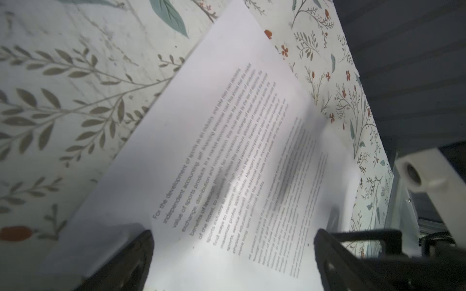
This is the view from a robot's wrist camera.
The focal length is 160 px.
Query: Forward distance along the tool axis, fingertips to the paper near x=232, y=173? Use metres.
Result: Close to 0.048 m.
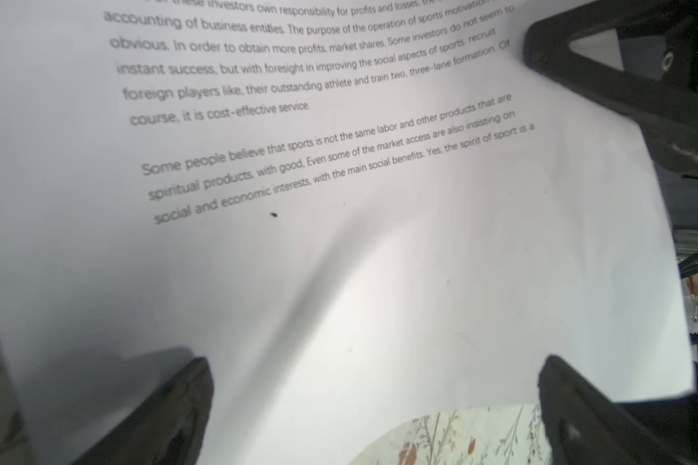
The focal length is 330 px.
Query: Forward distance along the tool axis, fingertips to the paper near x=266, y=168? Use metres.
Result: Close to 0.042 m.
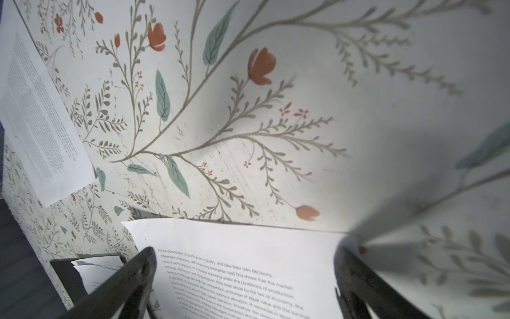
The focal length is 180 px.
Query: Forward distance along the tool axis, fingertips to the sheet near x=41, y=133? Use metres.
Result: Close to 0.185 m.
